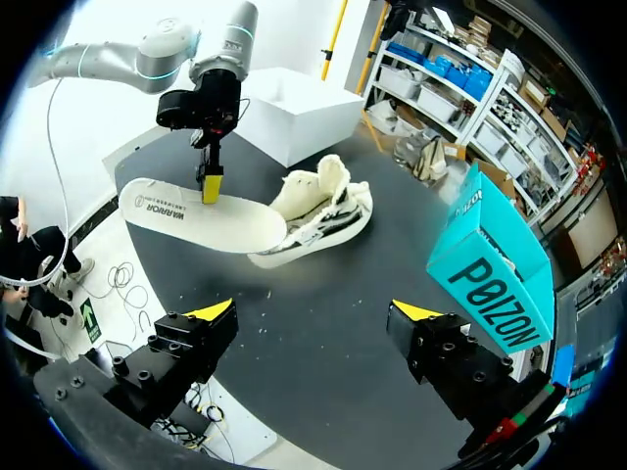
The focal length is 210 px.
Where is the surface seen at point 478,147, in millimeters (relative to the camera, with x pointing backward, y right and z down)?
(-1420, 1608, -835)

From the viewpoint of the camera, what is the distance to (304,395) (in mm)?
228

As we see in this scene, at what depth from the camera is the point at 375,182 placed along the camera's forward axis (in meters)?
0.51

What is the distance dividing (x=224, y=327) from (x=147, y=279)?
305 mm

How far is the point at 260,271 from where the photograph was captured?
32.2 cm

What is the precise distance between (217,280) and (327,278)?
0.597 feet

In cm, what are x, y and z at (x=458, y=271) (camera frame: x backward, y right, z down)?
(-32.3, 27.8, 7.6)

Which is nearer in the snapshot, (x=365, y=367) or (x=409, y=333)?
(x=409, y=333)

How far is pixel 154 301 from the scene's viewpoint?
9.90 inches

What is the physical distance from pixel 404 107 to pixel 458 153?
94.6 cm

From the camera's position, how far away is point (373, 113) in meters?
2.21

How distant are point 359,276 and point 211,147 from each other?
310 millimetres

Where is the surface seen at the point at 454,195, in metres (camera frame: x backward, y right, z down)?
(-1.505, 1.232, -0.328)

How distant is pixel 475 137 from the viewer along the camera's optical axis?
1.43 metres

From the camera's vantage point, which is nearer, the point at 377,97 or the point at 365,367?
the point at 365,367

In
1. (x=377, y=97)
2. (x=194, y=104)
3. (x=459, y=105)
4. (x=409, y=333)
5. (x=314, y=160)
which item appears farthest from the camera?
(x=377, y=97)

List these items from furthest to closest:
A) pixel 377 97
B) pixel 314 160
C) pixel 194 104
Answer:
pixel 377 97 → pixel 314 160 → pixel 194 104

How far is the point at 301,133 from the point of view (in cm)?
41.9

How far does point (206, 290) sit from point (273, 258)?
4.82 inches

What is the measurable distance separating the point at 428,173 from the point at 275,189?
1650 mm

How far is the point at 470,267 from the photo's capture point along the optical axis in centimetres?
29.7

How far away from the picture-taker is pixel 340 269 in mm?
352
